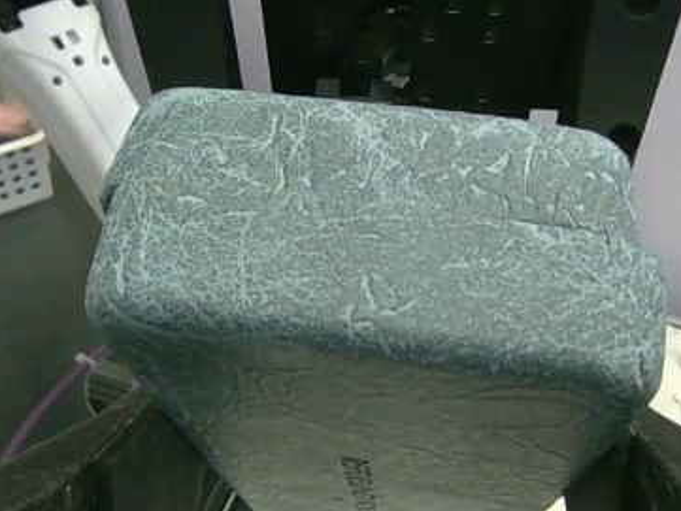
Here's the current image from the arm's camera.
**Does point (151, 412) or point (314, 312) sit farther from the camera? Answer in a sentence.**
Point (151, 412), it's more distant.

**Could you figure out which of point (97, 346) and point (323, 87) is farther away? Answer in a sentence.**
Point (97, 346) is the more distant one.

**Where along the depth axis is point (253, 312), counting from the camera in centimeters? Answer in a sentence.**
It's 7.5cm away.

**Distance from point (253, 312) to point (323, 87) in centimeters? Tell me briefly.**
Best guess: 13.7cm.

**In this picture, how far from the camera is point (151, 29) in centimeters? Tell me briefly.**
About 16.8cm from the camera.

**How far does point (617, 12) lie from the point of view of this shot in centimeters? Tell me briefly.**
Somewhere near 15.5cm.

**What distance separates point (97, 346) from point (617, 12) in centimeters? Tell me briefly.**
57.5cm

